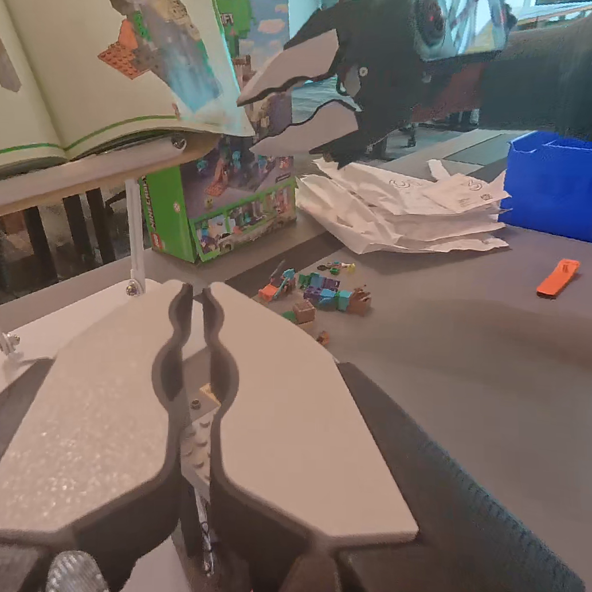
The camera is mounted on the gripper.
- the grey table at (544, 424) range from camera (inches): 14
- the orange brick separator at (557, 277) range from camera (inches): 21
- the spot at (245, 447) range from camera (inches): 3
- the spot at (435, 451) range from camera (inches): 3
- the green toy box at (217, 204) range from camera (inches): 22
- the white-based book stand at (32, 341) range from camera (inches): 16
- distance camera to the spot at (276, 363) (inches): 4
